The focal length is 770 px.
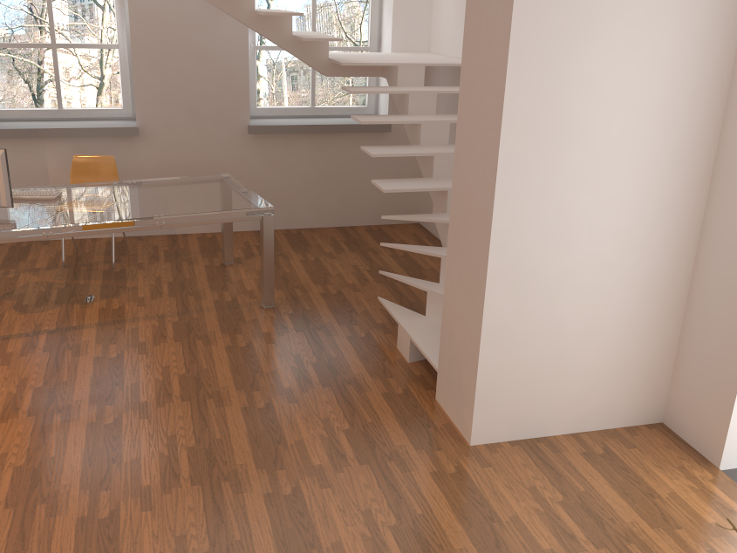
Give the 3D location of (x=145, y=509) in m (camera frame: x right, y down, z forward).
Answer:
(-0.97, 1.02, 3.32)

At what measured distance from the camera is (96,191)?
18.1 feet

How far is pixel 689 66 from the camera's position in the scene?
11.6 feet

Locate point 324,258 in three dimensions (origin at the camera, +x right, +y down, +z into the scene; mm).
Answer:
(-375, -153, 6629)

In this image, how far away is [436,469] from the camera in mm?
3708

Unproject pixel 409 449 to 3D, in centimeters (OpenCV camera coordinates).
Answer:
(20, 87, 386)

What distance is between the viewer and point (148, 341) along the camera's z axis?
4932mm

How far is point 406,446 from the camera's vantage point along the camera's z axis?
389 cm

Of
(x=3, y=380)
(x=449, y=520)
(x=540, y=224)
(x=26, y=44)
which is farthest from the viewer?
(x=26, y=44)

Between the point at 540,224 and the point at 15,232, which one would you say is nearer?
the point at 540,224

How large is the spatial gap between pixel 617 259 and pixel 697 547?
1.33 meters

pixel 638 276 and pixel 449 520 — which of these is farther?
pixel 638 276

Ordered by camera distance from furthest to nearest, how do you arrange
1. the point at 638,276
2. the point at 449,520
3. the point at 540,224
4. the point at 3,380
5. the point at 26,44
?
the point at 26,44
the point at 3,380
the point at 638,276
the point at 540,224
the point at 449,520

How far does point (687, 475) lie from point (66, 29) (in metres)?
7.44

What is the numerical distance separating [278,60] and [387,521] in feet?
22.0

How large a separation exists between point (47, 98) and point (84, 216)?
4.16m

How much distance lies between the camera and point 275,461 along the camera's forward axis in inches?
146

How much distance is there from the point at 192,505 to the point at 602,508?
183 cm

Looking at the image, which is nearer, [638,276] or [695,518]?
[695,518]

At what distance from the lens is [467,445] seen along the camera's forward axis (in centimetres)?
392

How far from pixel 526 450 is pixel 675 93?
1835 millimetres

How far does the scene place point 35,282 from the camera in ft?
19.2

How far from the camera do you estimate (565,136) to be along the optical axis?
348 cm
